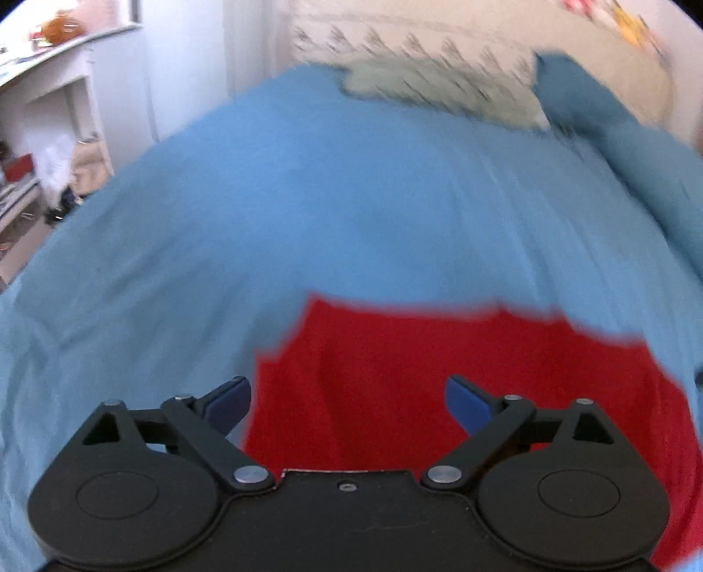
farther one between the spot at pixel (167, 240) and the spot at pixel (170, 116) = spot at pixel (170, 116)
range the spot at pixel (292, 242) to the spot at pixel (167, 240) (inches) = 5.9
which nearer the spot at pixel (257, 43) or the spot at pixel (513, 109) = spot at pixel (513, 109)
